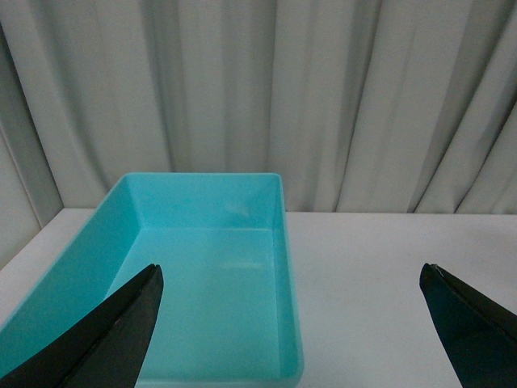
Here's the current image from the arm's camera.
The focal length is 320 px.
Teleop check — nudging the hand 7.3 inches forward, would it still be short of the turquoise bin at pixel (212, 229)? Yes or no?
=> Yes
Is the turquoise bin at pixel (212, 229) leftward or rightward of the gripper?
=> I'd say left.
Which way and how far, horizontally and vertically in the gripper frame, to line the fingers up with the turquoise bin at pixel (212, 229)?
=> Shift 3.3 inches left and 9.5 inches down.
